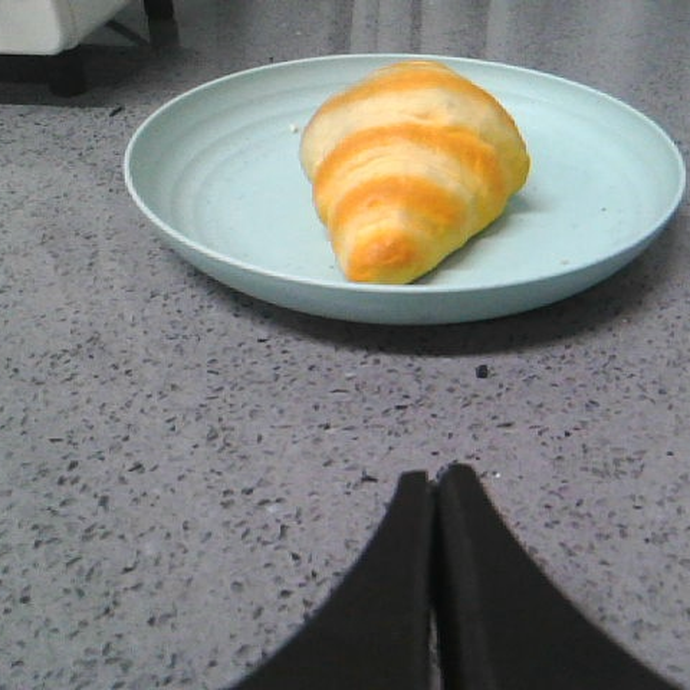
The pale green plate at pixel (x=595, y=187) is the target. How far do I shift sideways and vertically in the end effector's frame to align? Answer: 0.064 m right, 0.025 m up.
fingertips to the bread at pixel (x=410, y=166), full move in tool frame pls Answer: 0.009 m left, 0.041 m up, 0.132 m forward.
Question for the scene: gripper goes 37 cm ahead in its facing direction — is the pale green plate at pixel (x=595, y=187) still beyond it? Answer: No.
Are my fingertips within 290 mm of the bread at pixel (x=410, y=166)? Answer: Yes.
